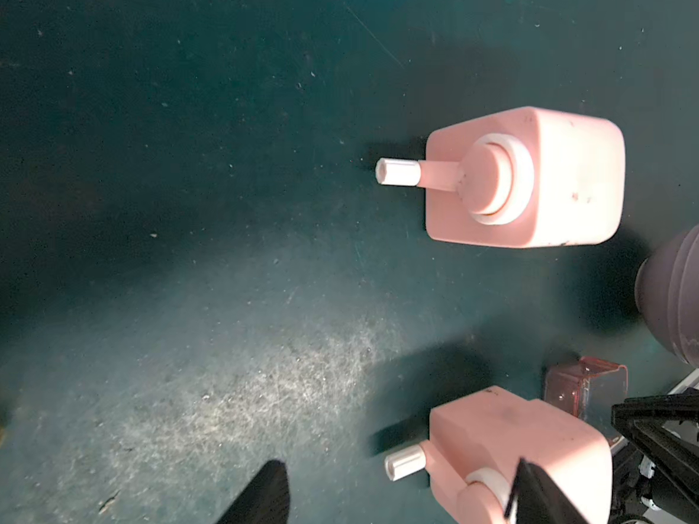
Estimate how much forward motion is left before the fingertips draw level with the back pink sharpener near [492, 428]. Give it in millimeters.
=> Still 84 millimetres.
How far should the hand move laterally to line up with the back pink sharpener near [492, 428]? Give it in millimeters.
=> 47 millimetres to the right, approximately.
